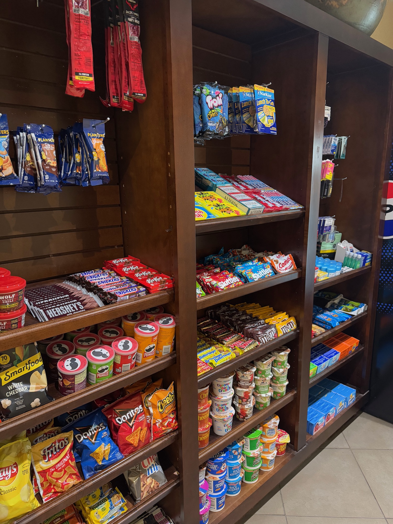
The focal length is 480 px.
Prompt: Tell me the distance between the camera and the orange pringles can at 145,340. I need it in m.
Response: The camera depth at the orange pringles can at 145,340 is 1.26 m.

Prompt: For this image, determine the depth of point 255,163. I need it in m.
Response: The distance between the lens and point 255,163 is 1.83 m.

Prompt: How much distance separates the camera from point 187,296, in m?
Response: By my estimate, point 187,296 is 1.32 m from the camera.

Prompt: How far back from the lens is point 50,49, in m?
Response: In this image, the depth of point 50,49 is roughly 1.28 m.

Prompt: Distance, the orange pringles can at 145,340 to point 34,10, in m?
Response: distance from the orange pringles can at 145,340 to point 34,10 is roughly 0.91 m

Prompt: how far point 255,163 from point 187,296
I need it in m.
Response: As the crow flies, point 255,163 to point 187,296 is 0.74 m.

Prompt: Estimate the camera's range to point 34,10. I need it in m.
Response: Looking through the camera, point 34,10 is about 1.24 m away.

